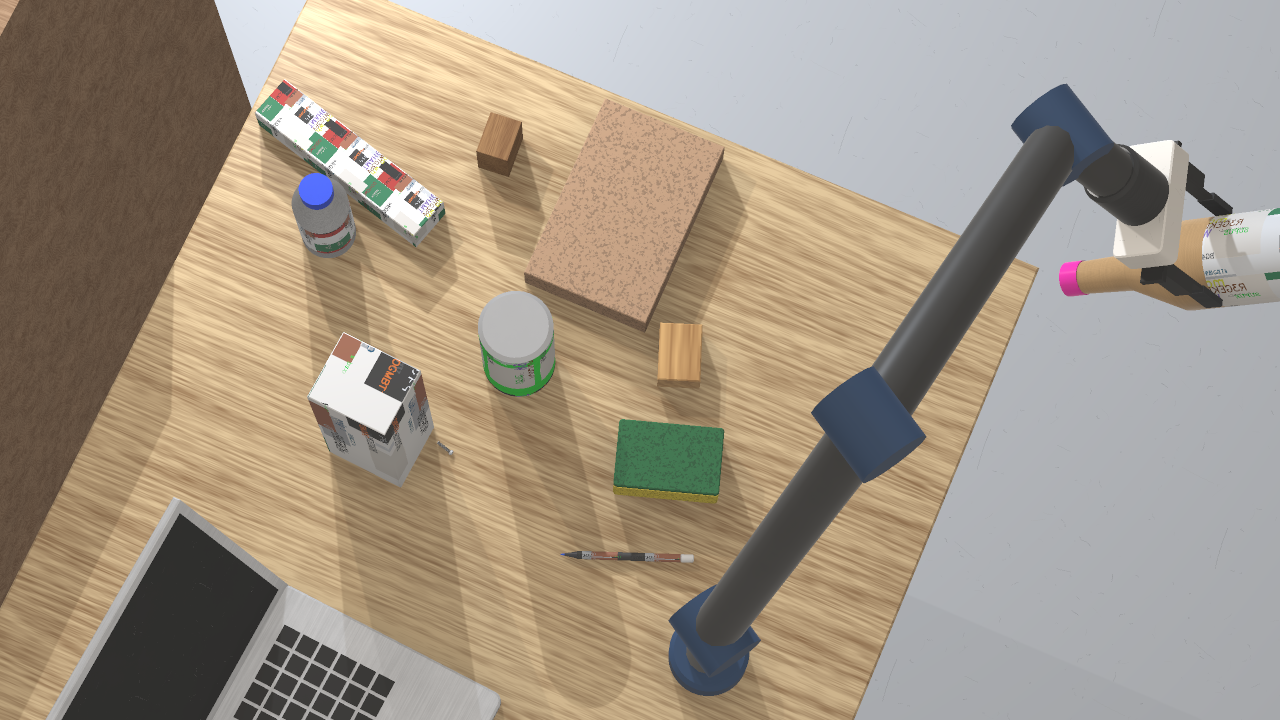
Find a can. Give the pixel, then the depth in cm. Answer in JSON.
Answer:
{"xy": [517, 343], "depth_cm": 231.8}

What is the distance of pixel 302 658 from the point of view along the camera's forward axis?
2351 millimetres

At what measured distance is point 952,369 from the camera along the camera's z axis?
244.5 centimetres

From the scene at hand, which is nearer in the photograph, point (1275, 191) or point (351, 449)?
point (351, 449)

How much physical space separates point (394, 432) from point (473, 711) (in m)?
0.27

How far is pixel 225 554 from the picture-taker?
2276mm

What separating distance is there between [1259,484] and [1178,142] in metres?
1.19

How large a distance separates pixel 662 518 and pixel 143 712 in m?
0.49

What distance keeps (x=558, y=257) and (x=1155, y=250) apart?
1.921 feet

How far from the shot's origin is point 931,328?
1.84m

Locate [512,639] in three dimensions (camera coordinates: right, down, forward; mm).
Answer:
(-113, 248, 2372)

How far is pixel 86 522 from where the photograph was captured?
2.39 metres

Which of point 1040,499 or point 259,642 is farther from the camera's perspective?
point 1040,499

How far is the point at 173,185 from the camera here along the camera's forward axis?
2.91m

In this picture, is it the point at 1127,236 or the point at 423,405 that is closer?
the point at 1127,236

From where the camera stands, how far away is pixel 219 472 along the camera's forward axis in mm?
2408

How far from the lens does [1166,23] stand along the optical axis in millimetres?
3417

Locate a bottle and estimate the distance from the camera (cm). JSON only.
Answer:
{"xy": [323, 216], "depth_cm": 237.2}

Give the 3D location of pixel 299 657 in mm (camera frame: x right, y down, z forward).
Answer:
(-300, 262, 2351)
